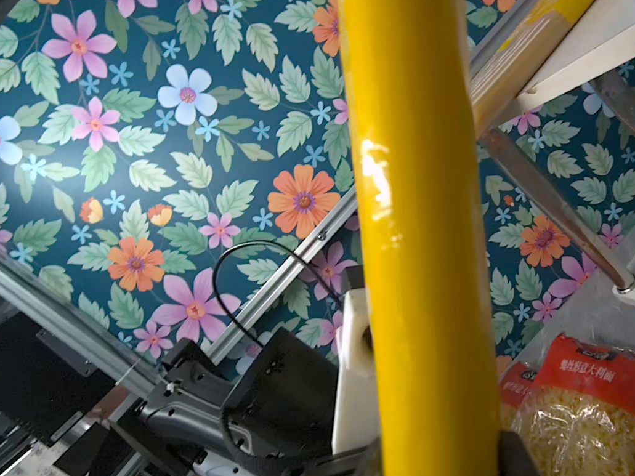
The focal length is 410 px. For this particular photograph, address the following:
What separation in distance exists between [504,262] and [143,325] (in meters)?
0.64

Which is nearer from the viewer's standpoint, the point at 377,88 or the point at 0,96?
the point at 377,88

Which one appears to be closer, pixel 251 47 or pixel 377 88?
pixel 377 88

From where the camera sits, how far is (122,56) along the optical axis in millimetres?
752

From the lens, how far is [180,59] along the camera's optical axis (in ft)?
2.42

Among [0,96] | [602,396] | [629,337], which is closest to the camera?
[602,396]

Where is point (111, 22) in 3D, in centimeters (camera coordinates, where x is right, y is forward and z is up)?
(-29.9, 74.5, 31.3)

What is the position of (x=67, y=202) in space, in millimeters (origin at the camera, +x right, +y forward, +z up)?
(-375, 809, 57)

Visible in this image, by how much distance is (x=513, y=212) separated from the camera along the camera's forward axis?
0.70 m

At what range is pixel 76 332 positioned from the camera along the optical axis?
0.81 m

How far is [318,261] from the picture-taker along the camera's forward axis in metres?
0.77

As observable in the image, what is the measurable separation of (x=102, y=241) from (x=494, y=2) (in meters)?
0.75

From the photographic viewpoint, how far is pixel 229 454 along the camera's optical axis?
1.227 ft

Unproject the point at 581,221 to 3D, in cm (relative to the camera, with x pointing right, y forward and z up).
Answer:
(31.3, 43.2, 1.7)

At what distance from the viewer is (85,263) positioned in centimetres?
82.3

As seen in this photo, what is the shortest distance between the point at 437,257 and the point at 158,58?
0.78 m

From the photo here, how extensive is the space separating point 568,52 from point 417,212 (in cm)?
27.0

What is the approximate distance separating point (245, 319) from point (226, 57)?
0.41m

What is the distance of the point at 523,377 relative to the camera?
547 millimetres

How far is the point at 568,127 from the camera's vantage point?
0.65 metres

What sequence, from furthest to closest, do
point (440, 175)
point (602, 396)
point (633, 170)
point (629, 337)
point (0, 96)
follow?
point (0, 96)
point (633, 170)
point (629, 337)
point (602, 396)
point (440, 175)

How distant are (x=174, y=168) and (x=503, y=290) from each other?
607 mm

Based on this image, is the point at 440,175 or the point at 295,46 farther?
the point at 295,46
